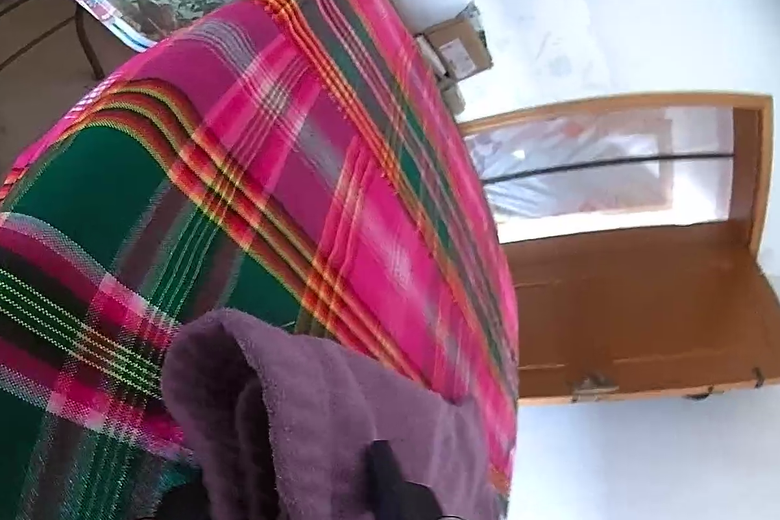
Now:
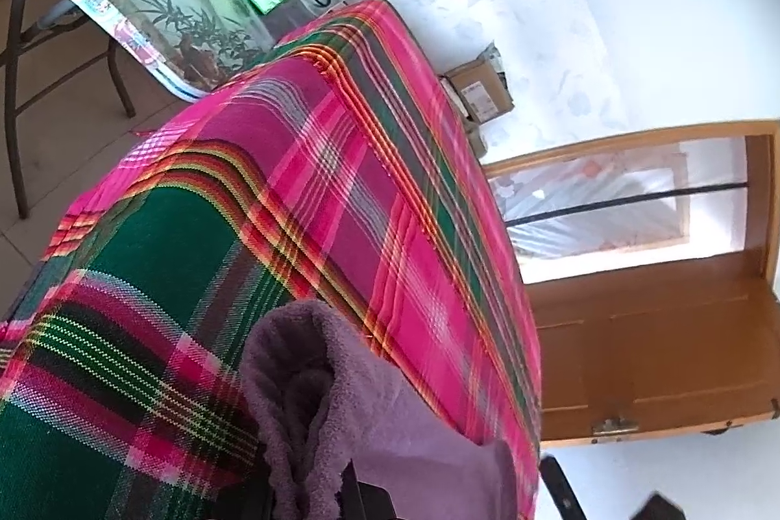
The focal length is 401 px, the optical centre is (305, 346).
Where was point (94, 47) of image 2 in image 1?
[61, 13]
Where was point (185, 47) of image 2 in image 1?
[143, 1]
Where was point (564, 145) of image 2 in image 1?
[544, 104]
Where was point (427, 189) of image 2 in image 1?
[390, 135]
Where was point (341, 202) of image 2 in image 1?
[287, 142]
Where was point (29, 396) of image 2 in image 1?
out of view
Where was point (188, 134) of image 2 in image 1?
[125, 76]
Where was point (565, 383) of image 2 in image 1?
[543, 341]
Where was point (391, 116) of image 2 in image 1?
[351, 61]
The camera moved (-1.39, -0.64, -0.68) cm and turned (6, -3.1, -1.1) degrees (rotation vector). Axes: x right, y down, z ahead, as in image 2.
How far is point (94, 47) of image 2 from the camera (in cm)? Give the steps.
In image 1: (61, 13)
Lens distortion: too large to triangulate
Depth ≈ 67.2 cm
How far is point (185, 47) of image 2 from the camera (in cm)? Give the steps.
In image 1: (143, 1)
Lens distortion: too large to triangulate
Depth ≈ 26.5 cm
